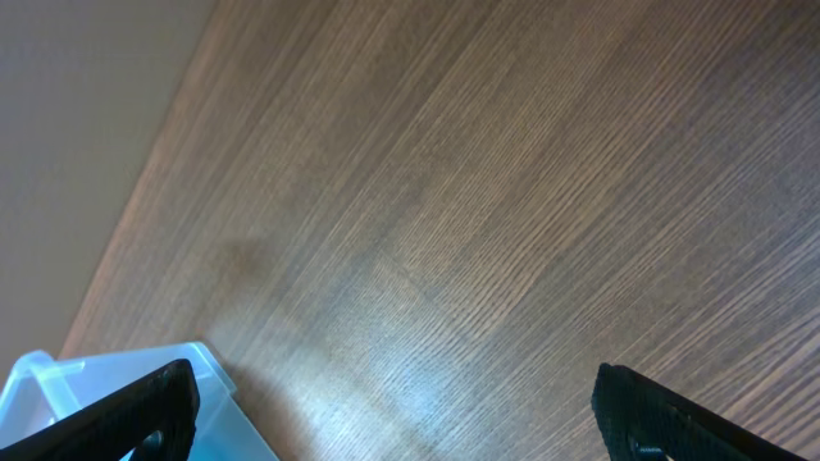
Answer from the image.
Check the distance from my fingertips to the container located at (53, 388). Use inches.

That's about 12.4 inches.

